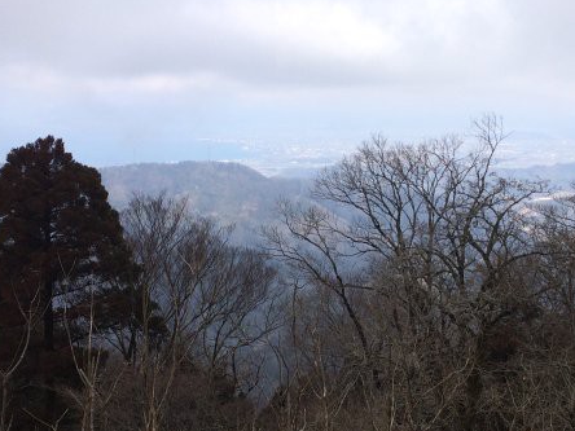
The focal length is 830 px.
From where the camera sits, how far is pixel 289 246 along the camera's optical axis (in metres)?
26.7

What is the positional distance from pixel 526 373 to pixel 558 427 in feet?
8.67

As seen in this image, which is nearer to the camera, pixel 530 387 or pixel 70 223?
pixel 530 387

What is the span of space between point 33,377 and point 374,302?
36.1ft

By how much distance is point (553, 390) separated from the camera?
1304 cm

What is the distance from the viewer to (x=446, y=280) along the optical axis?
21845 mm

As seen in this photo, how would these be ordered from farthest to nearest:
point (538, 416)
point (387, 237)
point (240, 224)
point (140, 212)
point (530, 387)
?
point (240, 224), point (140, 212), point (387, 237), point (530, 387), point (538, 416)

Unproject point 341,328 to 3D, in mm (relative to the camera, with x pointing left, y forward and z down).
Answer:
(-939, 14356, 1947)

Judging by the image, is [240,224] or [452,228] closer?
[452,228]

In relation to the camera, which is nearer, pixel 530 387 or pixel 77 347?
pixel 530 387

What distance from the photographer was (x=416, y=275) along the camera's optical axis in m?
18.8

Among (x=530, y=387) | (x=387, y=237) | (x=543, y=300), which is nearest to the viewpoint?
(x=530, y=387)

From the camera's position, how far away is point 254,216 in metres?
64.5

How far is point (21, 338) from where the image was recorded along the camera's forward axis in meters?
20.6

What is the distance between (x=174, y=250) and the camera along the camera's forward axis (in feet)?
67.3

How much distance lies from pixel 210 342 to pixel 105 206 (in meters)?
4.77

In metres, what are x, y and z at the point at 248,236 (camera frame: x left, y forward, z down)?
(2.49, 55.74, 1.38)

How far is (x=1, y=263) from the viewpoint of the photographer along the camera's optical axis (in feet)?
73.6

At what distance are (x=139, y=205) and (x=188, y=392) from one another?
12666 mm

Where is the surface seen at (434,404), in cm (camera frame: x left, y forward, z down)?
(-231, 1285, 297)

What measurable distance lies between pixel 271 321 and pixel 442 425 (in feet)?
30.9

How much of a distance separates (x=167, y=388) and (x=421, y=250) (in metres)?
17.9

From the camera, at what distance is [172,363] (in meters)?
3.99
